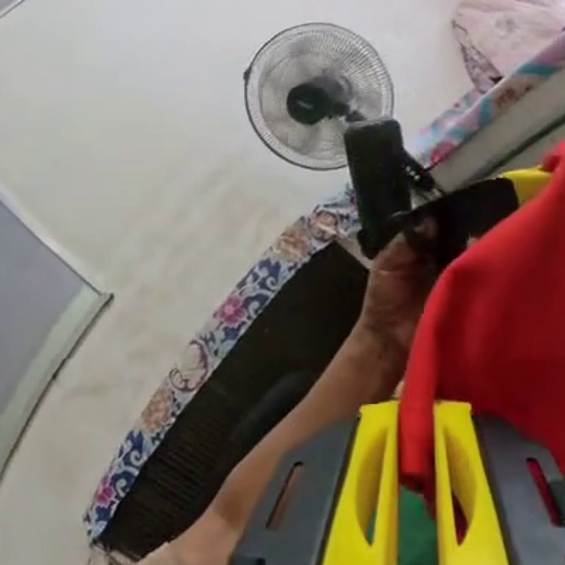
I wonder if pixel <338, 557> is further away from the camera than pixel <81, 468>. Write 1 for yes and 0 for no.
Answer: 0
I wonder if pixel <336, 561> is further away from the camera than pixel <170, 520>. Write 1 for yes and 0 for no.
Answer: 0
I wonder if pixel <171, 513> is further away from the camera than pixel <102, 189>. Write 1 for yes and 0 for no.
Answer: 0
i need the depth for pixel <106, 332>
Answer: Its depth is about 1.68 metres.
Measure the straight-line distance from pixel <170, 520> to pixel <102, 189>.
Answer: Roughly 1.44 metres.
